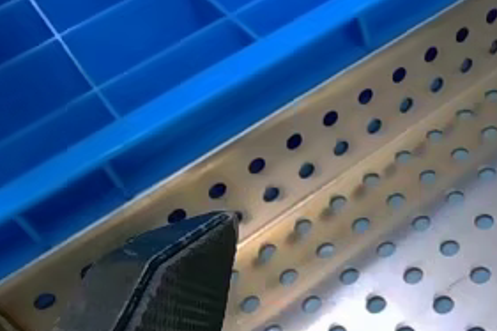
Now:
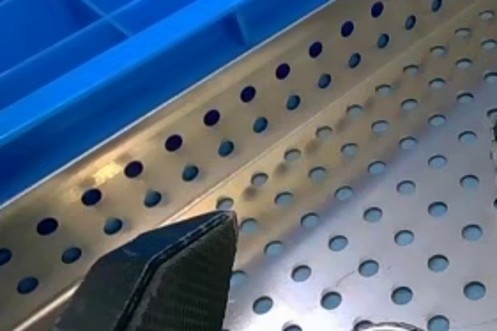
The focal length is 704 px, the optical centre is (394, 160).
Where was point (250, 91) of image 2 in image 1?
[367, 93]
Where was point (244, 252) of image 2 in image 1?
[355, 251]
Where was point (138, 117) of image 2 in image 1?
[264, 117]
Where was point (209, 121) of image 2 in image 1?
[328, 121]
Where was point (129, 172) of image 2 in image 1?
[253, 168]
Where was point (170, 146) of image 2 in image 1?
[291, 144]
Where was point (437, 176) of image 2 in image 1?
out of view
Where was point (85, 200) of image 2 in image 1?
[212, 194]
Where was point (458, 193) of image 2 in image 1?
out of view
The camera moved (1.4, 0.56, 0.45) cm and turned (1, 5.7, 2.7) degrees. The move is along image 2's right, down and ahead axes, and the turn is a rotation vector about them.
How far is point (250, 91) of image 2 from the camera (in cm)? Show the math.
Match in image 1: (367, 93)
Lens distortion: small
Corrected for the turn = (367, 93) rotated by (-1, -5.7, -2.7) degrees = (294, 108)
Shift in x = 294 − 250 = 44 px
Pixels from centre = 294 − 394 = -100 px
Depth = (focal length × move right − pixels from centre × move ahead) ÷ shift = (704 × 1.4 − (-100) × 0.45) ÷ 44 = (985.6 − (-45)) ÷ 44 = 1030.6 ÷ 44 = 23.4 cm
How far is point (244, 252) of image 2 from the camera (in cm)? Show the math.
Match in image 1: (355, 251)
Lens distortion: small
Corrected for the turn = (355, 251) rotated by (-1, -5.7, -2.7) degrees = (289, 268)
Shift in x = 289 − 244 = 45 px
Pixels from centre = 289 − 394 = -105 px
Depth = (focal length × move right − pixels from centre × move ahead) ÷ shift = (704 × 1.4 − (-105) × 0.45) ÷ 45 = (985.6 − (-47.25)) ÷ 45 = 1032.85 ÷ 45 = 23.0 cm
